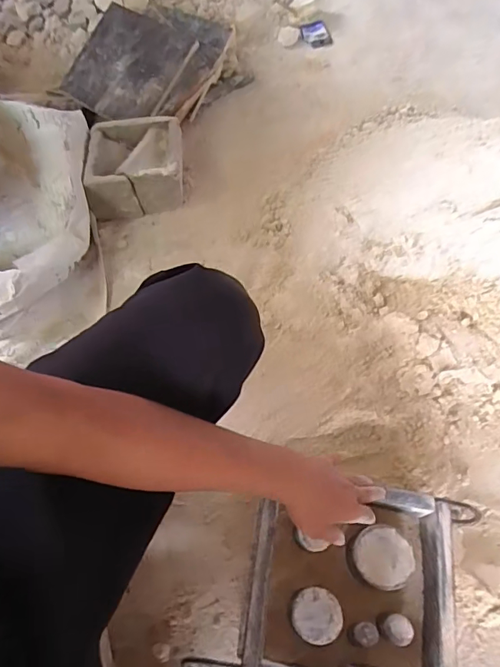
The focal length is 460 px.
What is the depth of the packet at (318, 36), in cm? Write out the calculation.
Edges: (302, 39), (329, 31)
Real size ≈ 8.0 cm
Apparent size = √((329 − 302)² + (39 − 31)²) = 28 px
Distance from the camera = focal length × real size ÷ apparent size = 460 × 8.0 ÷ 28 = 131.4 cm
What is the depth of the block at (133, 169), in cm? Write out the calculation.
Edges: (131, 118), (131, 219)
Real size ≈ 21.9 cm
Apparent size = 219 − 118 = 101 px
Distance from the camera = focal length × real size ÷ apparent size = 460 × 21.9 ÷ 101 = 99.7 cm
